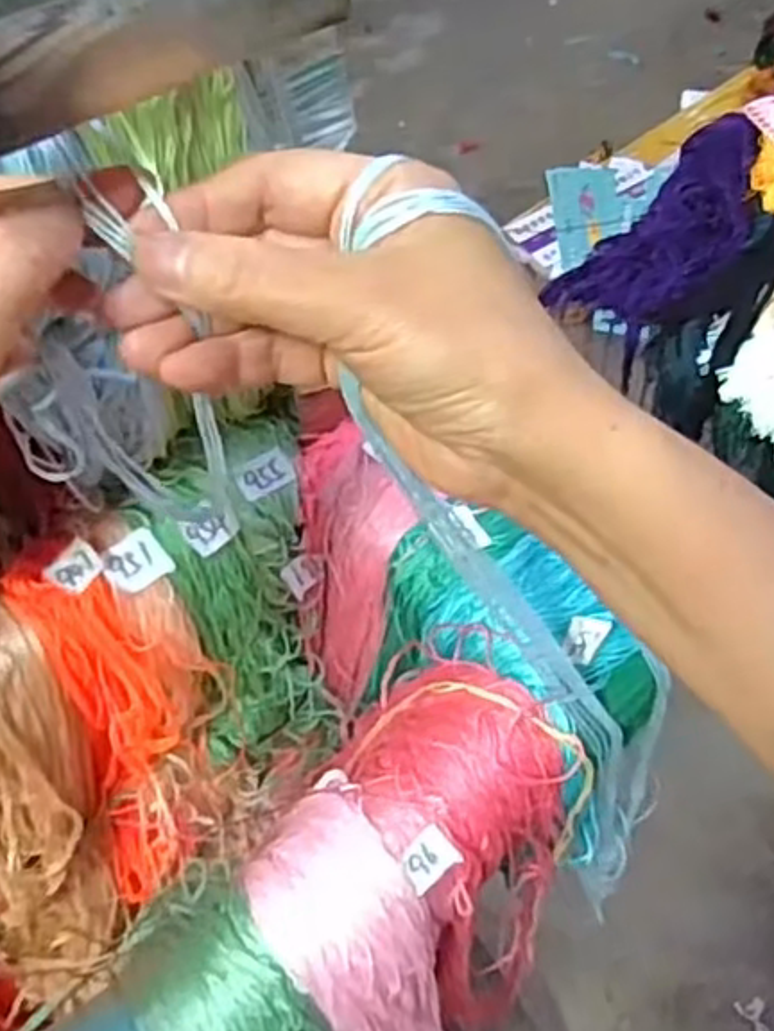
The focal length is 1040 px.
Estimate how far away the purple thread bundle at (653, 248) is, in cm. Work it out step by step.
Edges: (745, 116), (558, 312)
True size ≈ 33.8 cm
Size in the image = √((745 - 558)² + (312 - 116)²) = 271 px
Distance = focal length × true size / size in the image = 1040 × 33.8 / 271 = 129.7 cm
